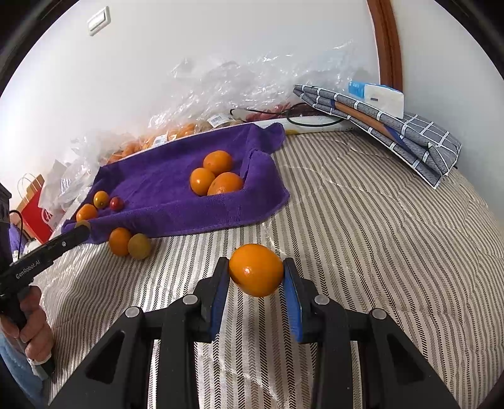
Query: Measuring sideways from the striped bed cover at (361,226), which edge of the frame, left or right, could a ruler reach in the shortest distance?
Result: right
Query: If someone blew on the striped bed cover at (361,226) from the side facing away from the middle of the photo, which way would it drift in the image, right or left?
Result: left
